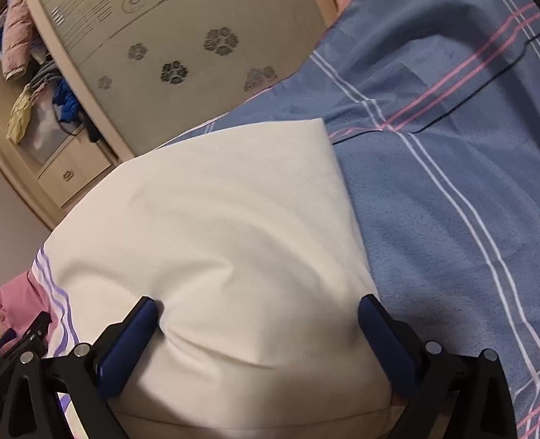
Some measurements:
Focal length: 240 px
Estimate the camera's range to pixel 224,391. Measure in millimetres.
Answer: 78
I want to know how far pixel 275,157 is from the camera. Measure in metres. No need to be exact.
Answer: 0.16
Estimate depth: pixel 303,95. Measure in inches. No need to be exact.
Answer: 16
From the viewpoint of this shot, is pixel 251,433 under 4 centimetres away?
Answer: No
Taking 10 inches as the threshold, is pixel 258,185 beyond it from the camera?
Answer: No
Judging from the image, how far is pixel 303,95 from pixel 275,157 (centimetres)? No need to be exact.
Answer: 31
